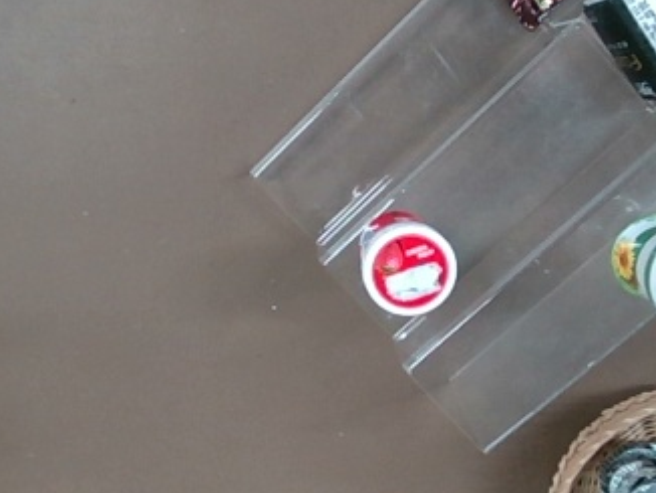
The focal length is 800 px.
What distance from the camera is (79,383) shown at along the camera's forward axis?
2.055 feet

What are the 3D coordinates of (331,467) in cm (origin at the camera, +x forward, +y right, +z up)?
(63.9, 0.2, -17.9)

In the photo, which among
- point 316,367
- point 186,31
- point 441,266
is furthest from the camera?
point 316,367

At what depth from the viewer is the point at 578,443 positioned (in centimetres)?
59.0

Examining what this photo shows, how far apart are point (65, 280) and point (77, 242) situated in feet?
0.107

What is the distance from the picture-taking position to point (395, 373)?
2.055ft

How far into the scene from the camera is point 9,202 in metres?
0.598

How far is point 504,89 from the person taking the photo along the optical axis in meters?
0.585

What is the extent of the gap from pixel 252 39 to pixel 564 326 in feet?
1.025

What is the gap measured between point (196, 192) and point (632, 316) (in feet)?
1.082

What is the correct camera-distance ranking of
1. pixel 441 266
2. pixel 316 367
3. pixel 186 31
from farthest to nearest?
pixel 316 367
pixel 186 31
pixel 441 266

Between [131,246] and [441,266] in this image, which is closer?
[441,266]

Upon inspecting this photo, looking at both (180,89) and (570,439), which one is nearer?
(180,89)

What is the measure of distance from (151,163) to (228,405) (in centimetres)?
19.9

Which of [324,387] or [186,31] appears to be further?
[324,387]

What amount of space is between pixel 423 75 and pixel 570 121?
0.363 feet

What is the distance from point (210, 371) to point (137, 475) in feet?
0.368

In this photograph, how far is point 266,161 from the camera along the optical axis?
0.588 metres

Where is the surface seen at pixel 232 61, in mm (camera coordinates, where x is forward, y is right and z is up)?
(580, -70, 134)

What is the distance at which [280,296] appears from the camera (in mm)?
613

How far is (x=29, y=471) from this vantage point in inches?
25.24

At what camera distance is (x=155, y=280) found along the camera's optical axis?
610 millimetres

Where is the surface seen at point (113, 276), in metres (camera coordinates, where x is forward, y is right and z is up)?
(0.609, -0.166, -0.023)
